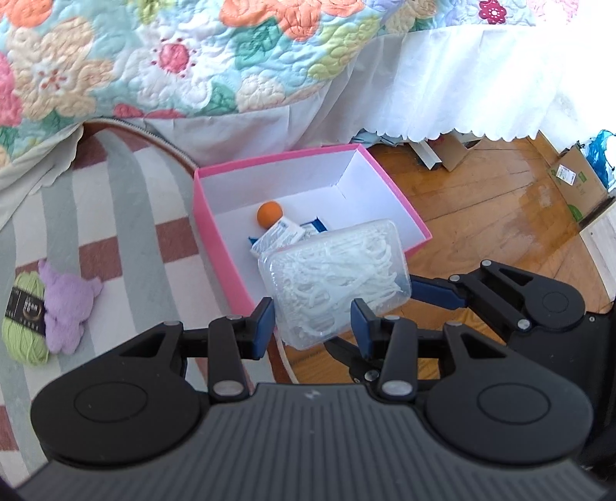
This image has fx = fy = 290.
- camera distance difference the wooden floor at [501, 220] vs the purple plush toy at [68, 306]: 479mm
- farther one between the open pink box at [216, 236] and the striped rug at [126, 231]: the striped rug
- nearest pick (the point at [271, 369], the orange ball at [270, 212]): the point at [271, 369]
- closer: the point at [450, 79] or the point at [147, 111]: the point at [147, 111]
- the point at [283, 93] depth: 344mm
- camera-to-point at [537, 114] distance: 342mm
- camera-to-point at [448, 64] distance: 361mm
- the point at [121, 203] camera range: 382mm
